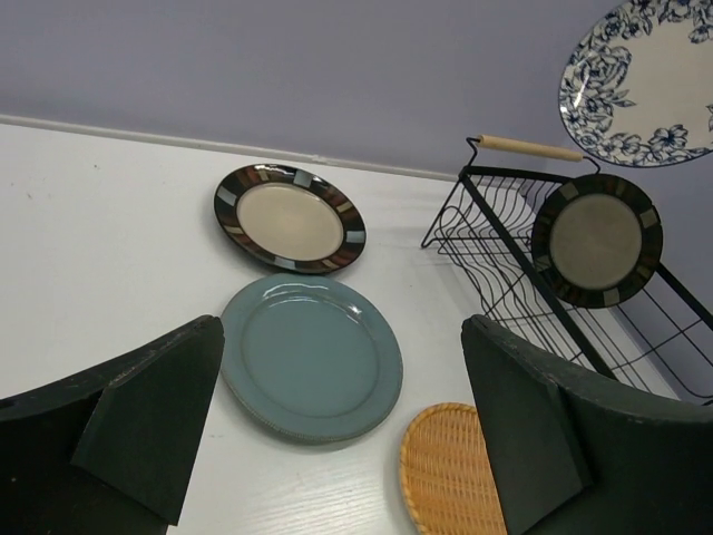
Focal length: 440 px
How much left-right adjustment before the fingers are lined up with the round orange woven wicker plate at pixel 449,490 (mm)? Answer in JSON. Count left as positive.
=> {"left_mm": -100}
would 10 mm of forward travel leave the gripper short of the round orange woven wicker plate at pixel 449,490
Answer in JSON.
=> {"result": true}
